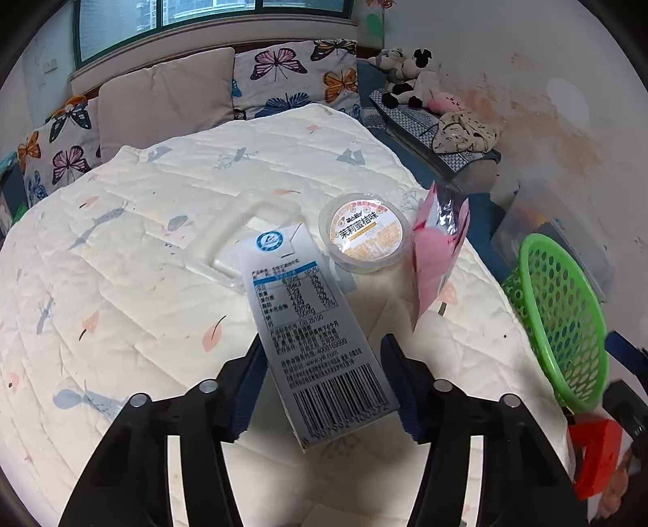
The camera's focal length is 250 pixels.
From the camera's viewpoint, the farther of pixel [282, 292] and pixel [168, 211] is pixel [168, 211].
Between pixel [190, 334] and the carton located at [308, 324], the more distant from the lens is pixel [190, 334].
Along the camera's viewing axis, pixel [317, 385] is 8.9 cm out.
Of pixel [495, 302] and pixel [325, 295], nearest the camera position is pixel [325, 295].
